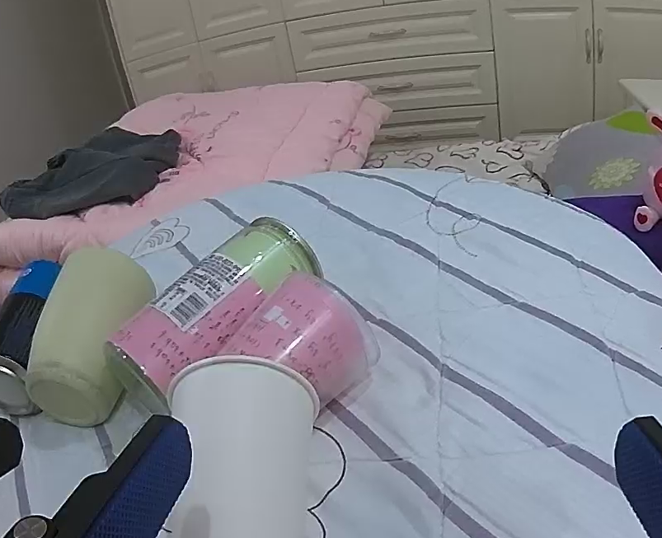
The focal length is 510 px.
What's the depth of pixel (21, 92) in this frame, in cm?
242.8 centimeters.

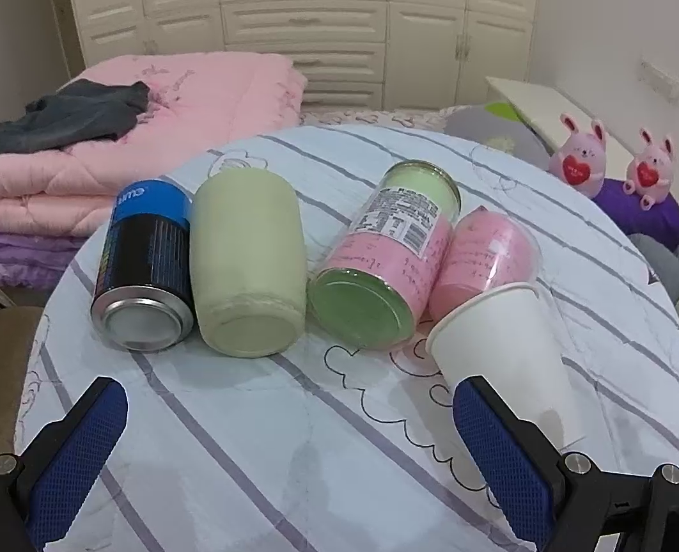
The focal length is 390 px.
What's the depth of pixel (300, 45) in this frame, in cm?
167.5 centimeters.

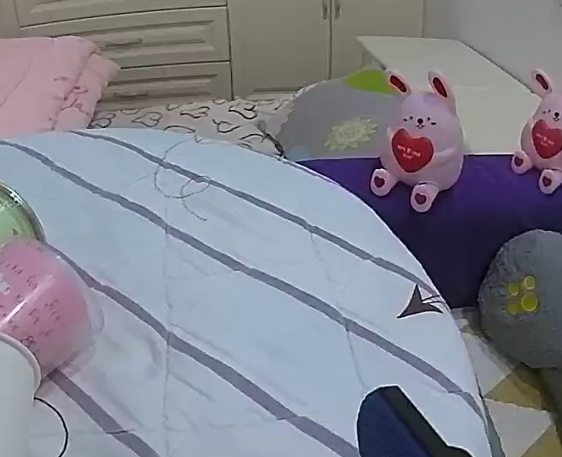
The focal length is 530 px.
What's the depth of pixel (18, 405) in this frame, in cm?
18.5 centimeters.

